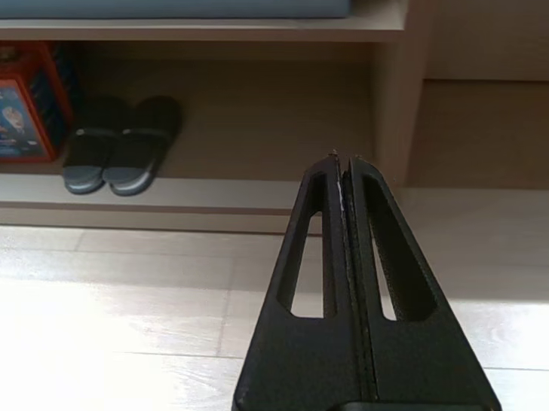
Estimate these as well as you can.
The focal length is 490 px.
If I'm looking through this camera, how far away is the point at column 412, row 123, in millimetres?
731 millimetres
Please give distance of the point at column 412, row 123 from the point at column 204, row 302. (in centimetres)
45.8 centimetres
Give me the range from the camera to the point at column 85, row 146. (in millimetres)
985 millimetres
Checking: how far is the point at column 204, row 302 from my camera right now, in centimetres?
86.1 centimetres
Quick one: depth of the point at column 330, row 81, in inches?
45.2 inches
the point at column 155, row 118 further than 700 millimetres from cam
yes
